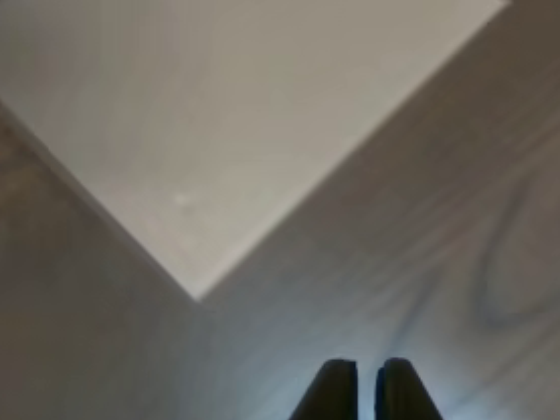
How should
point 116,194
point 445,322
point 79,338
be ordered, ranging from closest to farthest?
point 116,194, point 79,338, point 445,322

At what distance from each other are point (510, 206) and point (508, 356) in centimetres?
9.1

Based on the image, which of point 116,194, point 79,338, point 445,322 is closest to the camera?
point 116,194

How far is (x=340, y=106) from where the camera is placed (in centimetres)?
27.7

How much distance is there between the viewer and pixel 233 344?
363 mm

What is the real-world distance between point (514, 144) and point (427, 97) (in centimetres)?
6.5

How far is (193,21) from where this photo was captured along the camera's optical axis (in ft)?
0.881

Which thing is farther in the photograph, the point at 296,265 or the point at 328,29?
the point at 296,265

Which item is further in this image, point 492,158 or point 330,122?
point 492,158

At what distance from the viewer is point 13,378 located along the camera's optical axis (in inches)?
13.56

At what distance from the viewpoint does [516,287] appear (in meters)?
0.393

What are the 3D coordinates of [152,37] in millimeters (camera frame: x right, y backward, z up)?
(-50, -265, 69)

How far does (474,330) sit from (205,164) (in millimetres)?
210

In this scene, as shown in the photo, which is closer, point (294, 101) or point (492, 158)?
point (294, 101)

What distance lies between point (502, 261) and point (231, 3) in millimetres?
231

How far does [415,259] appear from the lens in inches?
15.11

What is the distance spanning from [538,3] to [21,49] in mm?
320

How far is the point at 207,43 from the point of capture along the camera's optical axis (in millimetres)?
269

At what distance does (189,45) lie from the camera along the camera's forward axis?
26.7 cm

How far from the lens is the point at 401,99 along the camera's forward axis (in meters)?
0.282

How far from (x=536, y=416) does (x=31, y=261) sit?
0.980 ft

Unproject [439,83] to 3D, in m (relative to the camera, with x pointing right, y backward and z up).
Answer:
(0.099, -0.395, 0.078)

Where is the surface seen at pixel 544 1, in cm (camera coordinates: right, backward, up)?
(17.7, -41.3, 14.0)
